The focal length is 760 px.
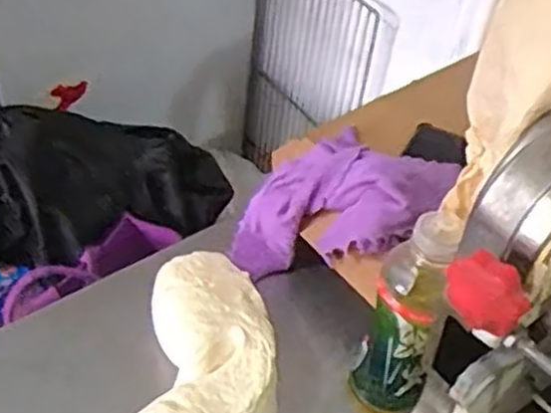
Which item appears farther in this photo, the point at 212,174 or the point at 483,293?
the point at 212,174

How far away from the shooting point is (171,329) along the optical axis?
690 millimetres

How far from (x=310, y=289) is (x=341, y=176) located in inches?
5.08

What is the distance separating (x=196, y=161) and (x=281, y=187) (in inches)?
12.30

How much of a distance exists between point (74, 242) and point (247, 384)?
495 mm

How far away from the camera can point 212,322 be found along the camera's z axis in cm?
68.6

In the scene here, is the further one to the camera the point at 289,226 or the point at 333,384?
the point at 289,226

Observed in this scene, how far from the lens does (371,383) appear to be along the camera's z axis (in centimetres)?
67.8

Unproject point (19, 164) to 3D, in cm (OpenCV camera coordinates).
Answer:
(-35.7, -5.8, 105.4)

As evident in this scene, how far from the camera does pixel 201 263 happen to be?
2.461 feet

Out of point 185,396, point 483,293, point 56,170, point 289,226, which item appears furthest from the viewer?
point 56,170

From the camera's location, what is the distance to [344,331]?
73.3cm

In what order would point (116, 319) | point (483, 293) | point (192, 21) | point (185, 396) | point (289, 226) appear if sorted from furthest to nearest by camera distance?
point (192, 21)
point (289, 226)
point (116, 319)
point (185, 396)
point (483, 293)

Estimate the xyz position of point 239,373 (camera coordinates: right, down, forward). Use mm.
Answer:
(-31, 145, 656)

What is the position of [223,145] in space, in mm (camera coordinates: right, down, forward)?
(-109, -127, 1587)

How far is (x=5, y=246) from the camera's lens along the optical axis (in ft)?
3.36

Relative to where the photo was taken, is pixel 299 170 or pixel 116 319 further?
pixel 299 170

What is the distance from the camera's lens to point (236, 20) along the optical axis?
5.044 feet

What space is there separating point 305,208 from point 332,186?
0.04 meters

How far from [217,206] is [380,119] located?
0.32 meters

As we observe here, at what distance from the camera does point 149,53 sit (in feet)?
5.09

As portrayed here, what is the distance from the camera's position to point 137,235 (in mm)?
1004

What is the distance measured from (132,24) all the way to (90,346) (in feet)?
2.89
